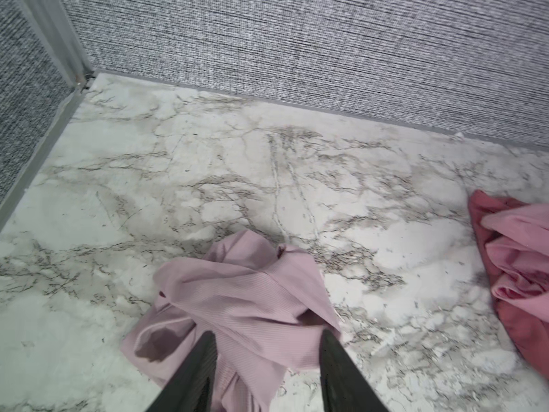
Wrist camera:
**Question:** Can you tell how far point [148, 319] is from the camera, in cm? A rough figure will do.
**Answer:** It's roughly 24 cm from the lens.

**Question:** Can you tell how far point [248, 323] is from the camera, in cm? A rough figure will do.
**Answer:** It's roughly 20 cm from the lens.

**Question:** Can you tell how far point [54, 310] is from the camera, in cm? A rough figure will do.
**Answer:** It's roughly 25 cm from the lens.

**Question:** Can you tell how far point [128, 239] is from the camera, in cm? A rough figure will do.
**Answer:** It's roughly 30 cm from the lens.

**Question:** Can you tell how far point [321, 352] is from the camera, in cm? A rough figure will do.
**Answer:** It's roughly 8 cm from the lens.

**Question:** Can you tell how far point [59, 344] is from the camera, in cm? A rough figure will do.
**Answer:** It's roughly 24 cm from the lens.

